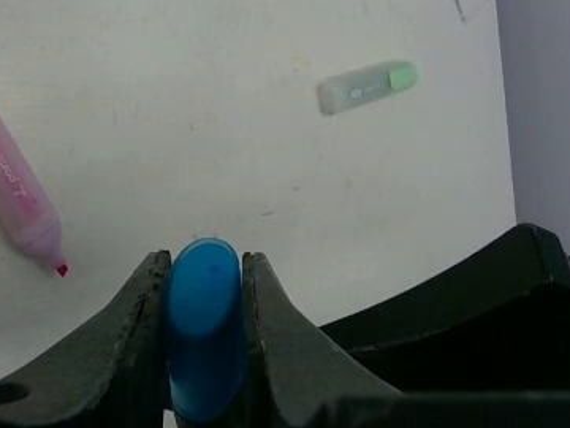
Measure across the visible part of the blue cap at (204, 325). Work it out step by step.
True span: about 3.9 cm
Edge pixels: (200, 240), (209, 420)
Apparent span = sqrt((209 - 200)^2 + (420 - 240)^2) = 180 px
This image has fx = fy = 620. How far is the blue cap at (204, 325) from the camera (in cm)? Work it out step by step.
Distance from the camera = focal length * true span / apparent span = 620 * 3.9 / 180 = 13.4 cm
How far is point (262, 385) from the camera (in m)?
0.07
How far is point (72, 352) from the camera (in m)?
0.09
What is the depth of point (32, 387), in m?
0.07
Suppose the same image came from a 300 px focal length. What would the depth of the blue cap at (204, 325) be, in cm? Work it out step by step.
Distance from the camera = focal length * true span / apparent span = 300 * 3.9 / 180 = 6.5 cm
